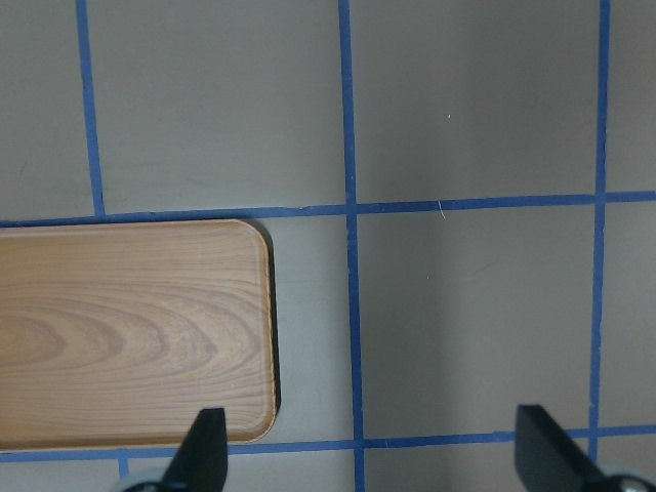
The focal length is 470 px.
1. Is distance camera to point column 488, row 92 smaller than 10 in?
no
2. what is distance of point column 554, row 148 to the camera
17.8 in
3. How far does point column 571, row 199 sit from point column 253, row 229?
12.1 in
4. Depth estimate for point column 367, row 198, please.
18.0 in
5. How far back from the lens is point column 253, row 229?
17.6 in
